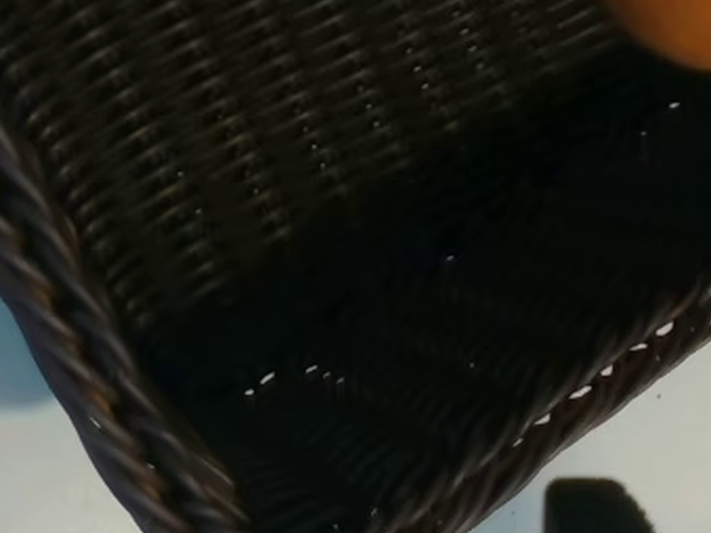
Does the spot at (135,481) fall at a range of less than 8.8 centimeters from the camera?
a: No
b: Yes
a
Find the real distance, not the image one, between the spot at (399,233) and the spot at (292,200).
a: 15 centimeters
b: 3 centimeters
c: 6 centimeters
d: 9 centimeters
b
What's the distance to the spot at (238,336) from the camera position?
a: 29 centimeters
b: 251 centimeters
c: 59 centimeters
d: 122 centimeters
a
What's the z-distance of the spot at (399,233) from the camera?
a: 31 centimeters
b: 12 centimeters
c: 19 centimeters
a
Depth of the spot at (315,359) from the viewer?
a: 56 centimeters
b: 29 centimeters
b
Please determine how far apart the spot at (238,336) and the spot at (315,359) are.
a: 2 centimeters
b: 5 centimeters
a
